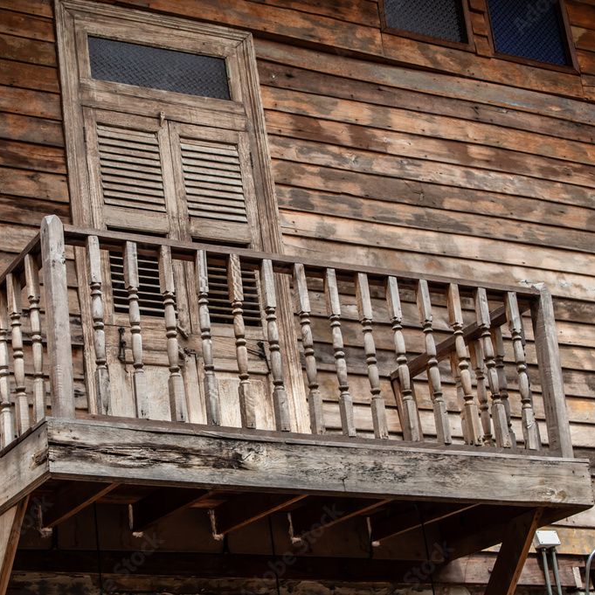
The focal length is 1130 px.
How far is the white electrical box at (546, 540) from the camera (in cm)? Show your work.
Edge pixels: (533, 542), (560, 542)
Real size ≈ 16.1 cm
Size in the image = 560 - 533 = 27 px
Distance = focal length · real size / size in the image = 1130 · 16.1 / 27 = 673.8 cm
